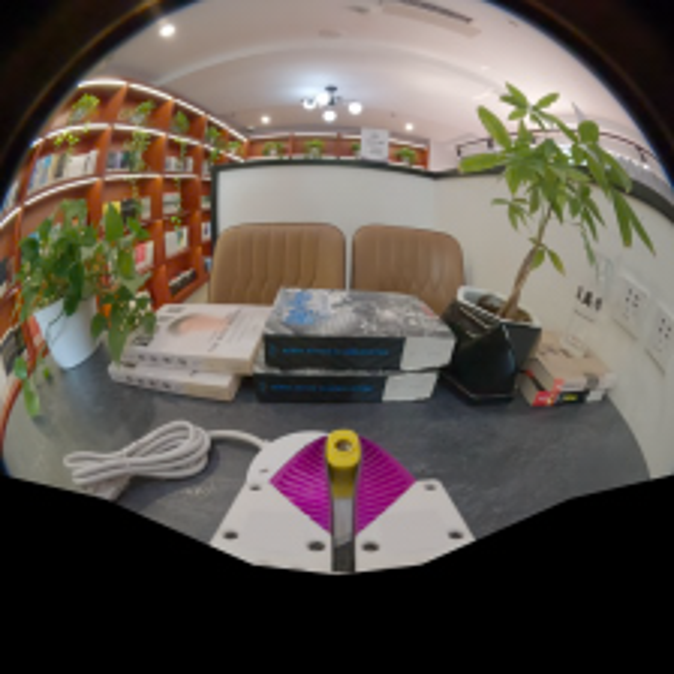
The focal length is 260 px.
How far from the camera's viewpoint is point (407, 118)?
2.530 meters

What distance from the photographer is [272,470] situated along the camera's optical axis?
0.177 meters

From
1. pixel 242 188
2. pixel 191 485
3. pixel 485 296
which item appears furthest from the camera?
pixel 242 188

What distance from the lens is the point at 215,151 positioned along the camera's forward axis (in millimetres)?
2503

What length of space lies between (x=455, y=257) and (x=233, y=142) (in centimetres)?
403.0

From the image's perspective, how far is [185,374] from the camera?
0.274m

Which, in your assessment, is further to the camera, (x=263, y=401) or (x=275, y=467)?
(x=263, y=401)

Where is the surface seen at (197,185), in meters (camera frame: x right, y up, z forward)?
(-1.631, 1.754, 2.350)

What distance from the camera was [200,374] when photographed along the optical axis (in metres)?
0.276

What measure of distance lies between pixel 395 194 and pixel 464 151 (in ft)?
10.786

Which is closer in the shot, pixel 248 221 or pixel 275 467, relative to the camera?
pixel 275 467

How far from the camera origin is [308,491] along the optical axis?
0.299ft

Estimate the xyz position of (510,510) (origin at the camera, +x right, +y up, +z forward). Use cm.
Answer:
(15.8, -16.0, 15.7)

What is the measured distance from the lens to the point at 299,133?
344.1 cm

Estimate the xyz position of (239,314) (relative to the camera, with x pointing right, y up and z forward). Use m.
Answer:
(-0.145, 0.032, 0.369)

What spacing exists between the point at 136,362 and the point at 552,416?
22.60 inches

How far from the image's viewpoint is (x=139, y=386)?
276 mm

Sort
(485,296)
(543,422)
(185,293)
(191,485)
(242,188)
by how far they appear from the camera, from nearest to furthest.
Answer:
1. (191,485)
2. (543,422)
3. (485,296)
4. (242,188)
5. (185,293)

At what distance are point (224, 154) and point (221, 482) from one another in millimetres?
4069

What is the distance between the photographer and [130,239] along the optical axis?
0.273 m

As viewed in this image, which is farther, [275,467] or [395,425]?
[395,425]

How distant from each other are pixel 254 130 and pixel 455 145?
346.4 cm
